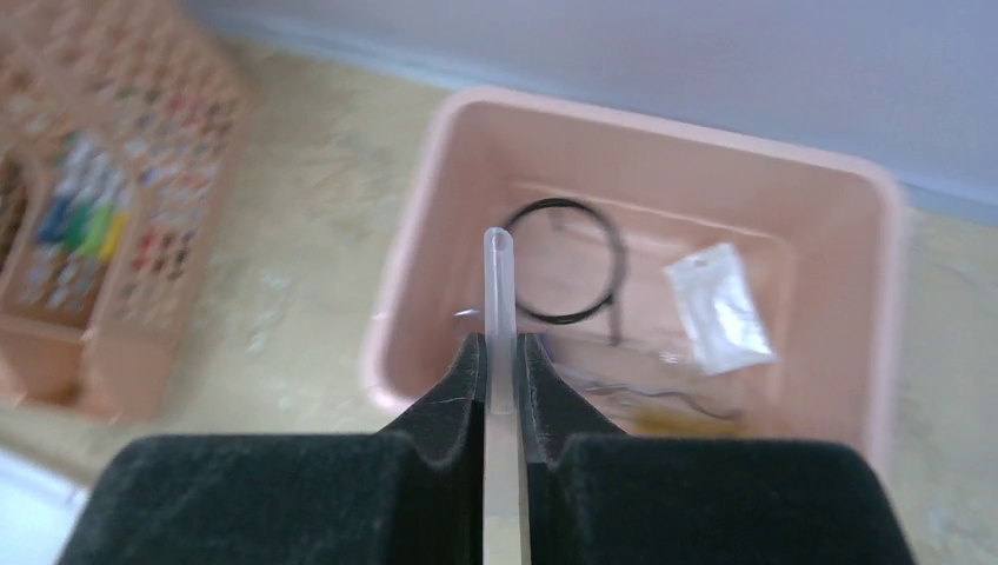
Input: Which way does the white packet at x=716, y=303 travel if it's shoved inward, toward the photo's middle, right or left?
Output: Left.
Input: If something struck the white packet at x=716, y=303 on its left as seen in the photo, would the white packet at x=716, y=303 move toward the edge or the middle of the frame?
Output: The edge.
